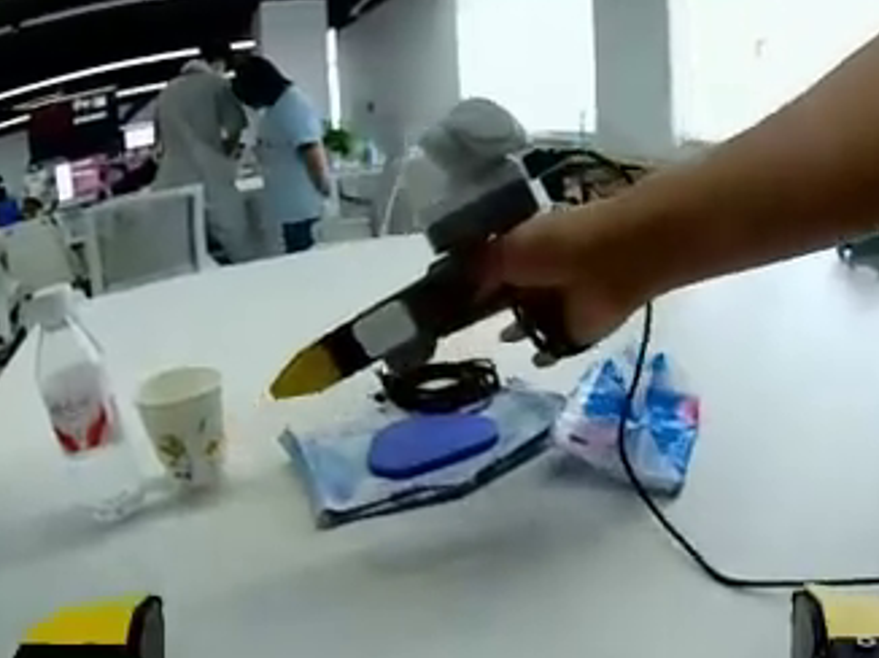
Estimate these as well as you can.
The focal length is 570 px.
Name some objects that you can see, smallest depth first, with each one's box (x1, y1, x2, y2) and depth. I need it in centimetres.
clear plastic bottle: [32, 286, 146, 520]; 32.7 cm
paper cup: [135, 367, 224, 488]; 37.2 cm
blue white plastic packet: [553, 340, 701, 496]; 39.5 cm
blue white plastic packet: [280, 383, 564, 529]; 42.5 cm
blue oval case: [369, 413, 499, 480]; 43.5 cm
coiled black cable: [380, 359, 502, 415]; 52.0 cm
white chair: [86, 186, 213, 297]; 173.4 cm
black computer monitor: [27, 100, 124, 164]; 254.4 cm
white chair: [315, 216, 375, 243]; 335.4 cm
white chair: [3, 216, 75, 294]; 340.9 cm

